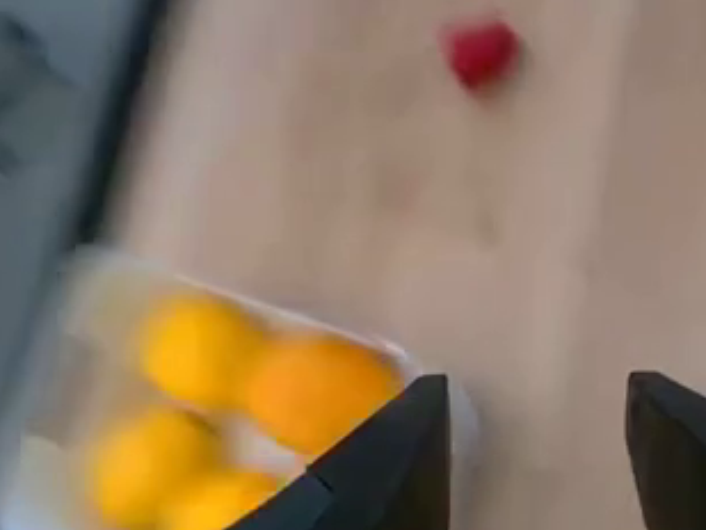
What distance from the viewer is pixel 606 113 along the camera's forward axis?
341mm

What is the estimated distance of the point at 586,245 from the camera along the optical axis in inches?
12.93

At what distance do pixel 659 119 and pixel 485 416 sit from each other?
0.16 meters

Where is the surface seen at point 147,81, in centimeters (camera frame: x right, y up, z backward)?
(-12.8, 11.7, -49.8)

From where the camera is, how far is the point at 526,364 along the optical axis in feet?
1.07

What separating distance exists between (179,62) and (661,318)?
1.135ft

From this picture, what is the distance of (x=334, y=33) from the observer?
44.2 cm

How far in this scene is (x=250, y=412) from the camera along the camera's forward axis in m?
0.34

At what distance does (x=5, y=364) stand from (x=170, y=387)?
1.68 meters

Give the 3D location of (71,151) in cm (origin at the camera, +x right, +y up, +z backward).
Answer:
(-68.4, 27.9, -196.4)

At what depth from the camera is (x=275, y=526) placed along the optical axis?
6.3cm

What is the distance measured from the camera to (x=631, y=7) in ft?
1.15

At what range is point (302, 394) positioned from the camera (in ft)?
1.04

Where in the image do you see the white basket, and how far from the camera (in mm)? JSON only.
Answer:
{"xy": [51, 444], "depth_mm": 371}

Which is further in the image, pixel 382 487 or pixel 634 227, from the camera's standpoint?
pixel 634 227

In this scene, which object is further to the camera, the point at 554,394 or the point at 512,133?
the point at 512,133

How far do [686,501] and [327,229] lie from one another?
1.090 feet

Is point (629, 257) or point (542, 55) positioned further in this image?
point (542, 55)
